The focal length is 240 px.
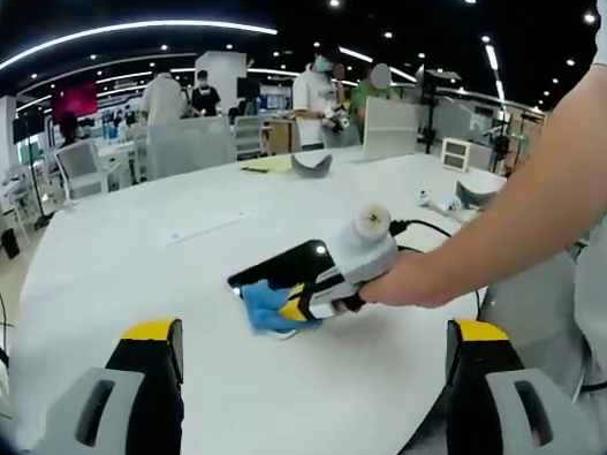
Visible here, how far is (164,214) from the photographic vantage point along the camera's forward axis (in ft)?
2.129

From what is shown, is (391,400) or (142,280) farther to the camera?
(142,280)

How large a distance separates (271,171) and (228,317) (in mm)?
822

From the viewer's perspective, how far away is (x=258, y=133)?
3.100 meters

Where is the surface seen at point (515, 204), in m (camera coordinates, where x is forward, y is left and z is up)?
(0.156, -0.189, 0.018)

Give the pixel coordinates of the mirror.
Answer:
(279, 266)

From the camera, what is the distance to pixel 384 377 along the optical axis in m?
0.258

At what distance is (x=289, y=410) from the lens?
0.222 m

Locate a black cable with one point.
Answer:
(416,222)

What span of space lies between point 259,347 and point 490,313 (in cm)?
39.3

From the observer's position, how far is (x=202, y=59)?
4.442 m

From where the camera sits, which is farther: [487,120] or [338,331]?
[487,120]

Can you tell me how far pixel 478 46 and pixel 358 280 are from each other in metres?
5.223

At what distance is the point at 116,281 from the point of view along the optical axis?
1.242ft

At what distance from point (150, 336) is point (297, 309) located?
0.239 metres

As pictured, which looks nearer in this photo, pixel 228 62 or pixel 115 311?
pixel 115 311

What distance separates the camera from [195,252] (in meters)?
0.494

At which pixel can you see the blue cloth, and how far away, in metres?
(266, 308), 0.341 metres

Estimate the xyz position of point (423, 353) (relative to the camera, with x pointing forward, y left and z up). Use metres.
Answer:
(0.285, -0.169, -0.182)

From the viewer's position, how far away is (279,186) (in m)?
0.886
